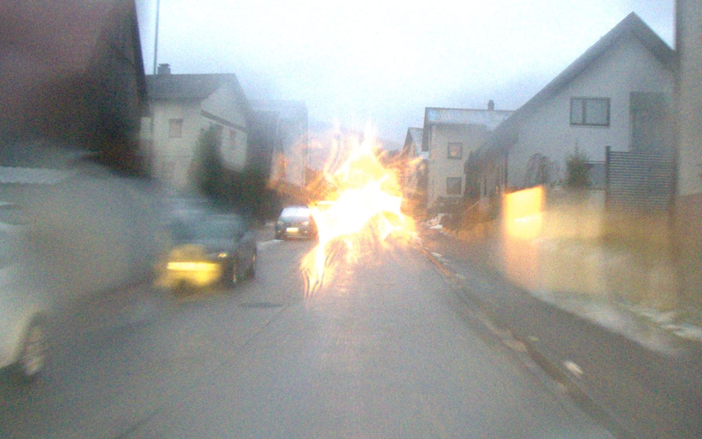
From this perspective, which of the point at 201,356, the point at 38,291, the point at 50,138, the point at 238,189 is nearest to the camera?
the point at 38,291

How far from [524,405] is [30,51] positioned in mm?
17704

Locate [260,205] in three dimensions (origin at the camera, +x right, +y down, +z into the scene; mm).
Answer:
(-5639, -827, 52965)

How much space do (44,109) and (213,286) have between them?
770cm

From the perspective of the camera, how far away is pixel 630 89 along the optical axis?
37.2 m

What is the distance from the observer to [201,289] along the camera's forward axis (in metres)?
15.9

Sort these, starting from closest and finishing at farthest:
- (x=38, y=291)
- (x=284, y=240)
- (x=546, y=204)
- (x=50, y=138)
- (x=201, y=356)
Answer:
(x=38, y=291) < (x=201, y=356) < (x=50, y=138) < (x=546, y=204) < (x=284, y=240)

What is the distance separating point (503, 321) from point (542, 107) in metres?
27.4

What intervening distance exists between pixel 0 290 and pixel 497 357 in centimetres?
470

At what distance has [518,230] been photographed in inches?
964

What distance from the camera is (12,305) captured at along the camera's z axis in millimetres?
7097

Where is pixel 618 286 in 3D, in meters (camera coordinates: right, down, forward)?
(4.68, 1.11, 14.27)

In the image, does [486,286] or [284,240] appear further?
[284,240]

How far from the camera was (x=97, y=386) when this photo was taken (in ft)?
24.0

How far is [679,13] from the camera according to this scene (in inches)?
610

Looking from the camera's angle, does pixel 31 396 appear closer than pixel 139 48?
Yes

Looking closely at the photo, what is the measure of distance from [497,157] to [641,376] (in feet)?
112

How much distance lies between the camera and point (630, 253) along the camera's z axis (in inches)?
708

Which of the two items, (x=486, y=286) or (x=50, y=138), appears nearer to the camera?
(x=486, y=286)

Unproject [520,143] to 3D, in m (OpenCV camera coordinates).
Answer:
(7.69, -3.27, 37.21)

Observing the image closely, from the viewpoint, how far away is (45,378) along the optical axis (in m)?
7.59

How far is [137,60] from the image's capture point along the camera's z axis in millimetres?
26225

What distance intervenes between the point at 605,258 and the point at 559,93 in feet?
61.6
